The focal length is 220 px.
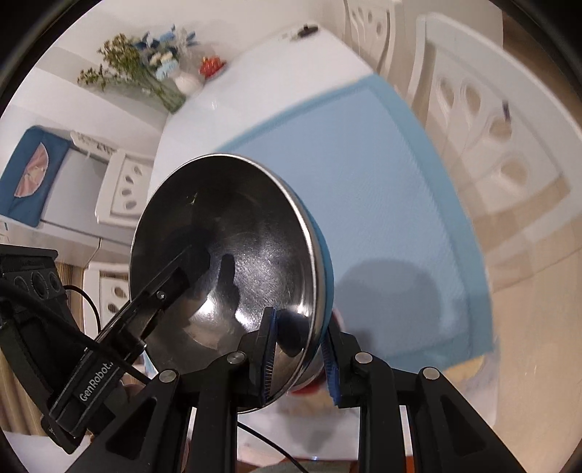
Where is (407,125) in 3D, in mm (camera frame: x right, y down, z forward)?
(176, -203, 266)

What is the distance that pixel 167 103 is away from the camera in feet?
2.286

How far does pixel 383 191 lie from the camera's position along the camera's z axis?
277 mm

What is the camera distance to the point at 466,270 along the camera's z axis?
208 mm

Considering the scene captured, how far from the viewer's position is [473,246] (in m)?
0.207

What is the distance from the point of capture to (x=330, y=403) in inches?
10.26

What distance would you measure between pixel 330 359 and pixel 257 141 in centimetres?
43.9

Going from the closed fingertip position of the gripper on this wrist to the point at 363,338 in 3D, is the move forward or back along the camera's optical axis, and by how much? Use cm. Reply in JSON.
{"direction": "forward", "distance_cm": 12.9}

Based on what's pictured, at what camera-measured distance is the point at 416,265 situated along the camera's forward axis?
0.796 feet

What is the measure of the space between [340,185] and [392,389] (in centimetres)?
29.5

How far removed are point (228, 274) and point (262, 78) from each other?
2.079 ft

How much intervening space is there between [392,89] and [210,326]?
0.439 metres

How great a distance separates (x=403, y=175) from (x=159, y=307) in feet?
1.017

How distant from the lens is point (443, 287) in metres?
0.221

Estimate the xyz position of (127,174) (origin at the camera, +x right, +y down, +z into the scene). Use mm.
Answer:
(-666, -339, 675)

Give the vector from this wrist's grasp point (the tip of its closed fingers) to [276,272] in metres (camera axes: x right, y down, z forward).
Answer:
(-0.011, -0.028, 0.001)

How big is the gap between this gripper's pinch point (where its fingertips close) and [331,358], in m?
0.051

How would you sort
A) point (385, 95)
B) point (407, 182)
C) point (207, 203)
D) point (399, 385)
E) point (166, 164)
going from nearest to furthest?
point (399, 385)
point (207, 203)
point (407, 182)
point (385, 95)
point (166, 164)

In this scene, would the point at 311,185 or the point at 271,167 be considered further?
the point at 271,167

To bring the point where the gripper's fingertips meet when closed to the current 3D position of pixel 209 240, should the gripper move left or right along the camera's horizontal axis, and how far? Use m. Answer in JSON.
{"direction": "left", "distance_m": 0.057}

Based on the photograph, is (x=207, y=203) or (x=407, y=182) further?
(x=407, y=182)

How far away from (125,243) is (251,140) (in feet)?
3.554

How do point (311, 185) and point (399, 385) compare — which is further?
point (311, 185)

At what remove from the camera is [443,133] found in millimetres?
292

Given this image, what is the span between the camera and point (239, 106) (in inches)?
19.50

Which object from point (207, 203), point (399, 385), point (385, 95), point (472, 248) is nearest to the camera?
point (399, 385)

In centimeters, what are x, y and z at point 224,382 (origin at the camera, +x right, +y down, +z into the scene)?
(-2.2, 4.0, 6.2)
